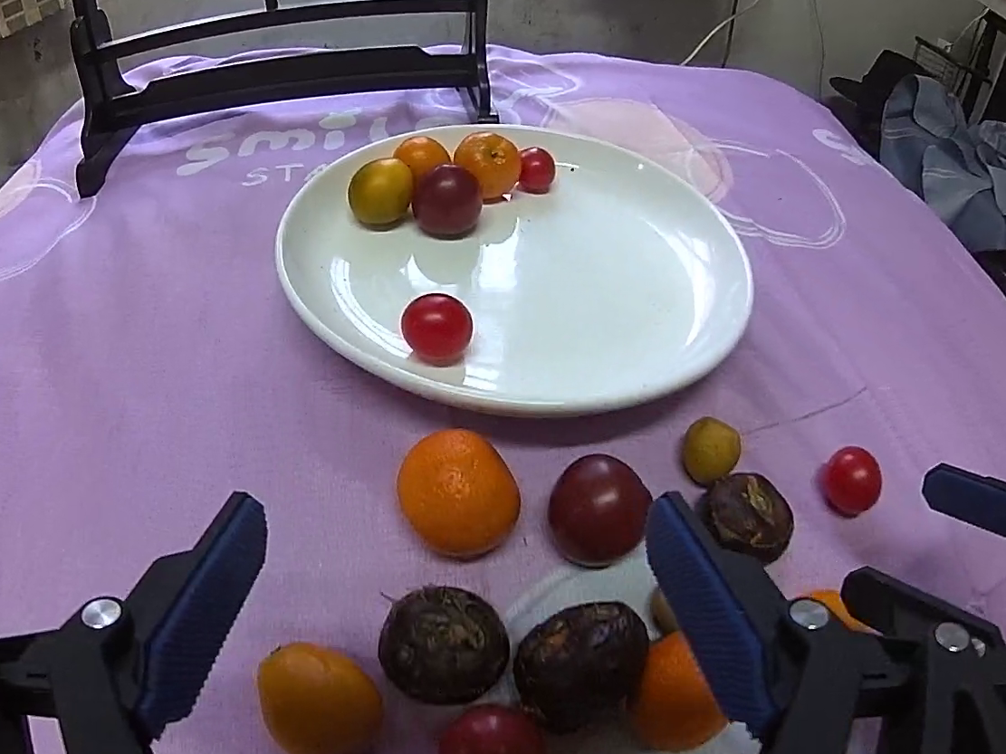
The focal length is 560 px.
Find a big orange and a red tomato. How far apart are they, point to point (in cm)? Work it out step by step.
Big orange: at (455, 484), depth ≈ 17.7 cm
Red tomato: at (495, 749), depth ≈ 13.0 cm
Offset across the image ≈ 7.2 cm
Depth offset = 17.7 − 13.0 = 4.7 cm
Distance = √(offset across the image² + depth offset²) = √(7.2² + 4.7²) = 8.6 cm
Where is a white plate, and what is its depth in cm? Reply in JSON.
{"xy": [610, 288], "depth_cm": 29.6}
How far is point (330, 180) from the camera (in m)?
0.324
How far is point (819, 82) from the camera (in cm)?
101.9
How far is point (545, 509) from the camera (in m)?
0.211
